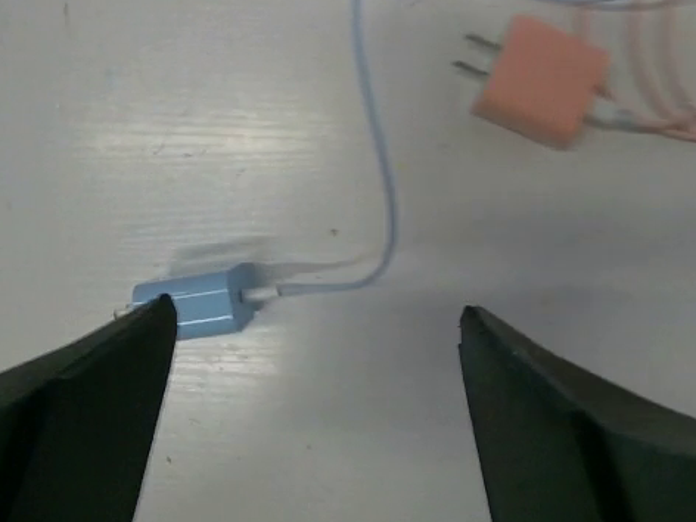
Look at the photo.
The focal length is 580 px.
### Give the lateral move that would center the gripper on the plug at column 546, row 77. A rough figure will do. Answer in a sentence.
Centering the tool tip on the plug at column 546, row 77 calls for a sideways translation of 9 cm right.

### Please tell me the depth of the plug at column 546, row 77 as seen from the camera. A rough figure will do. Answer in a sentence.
The depth at the plug at column 546, row 77 is 24 cm.

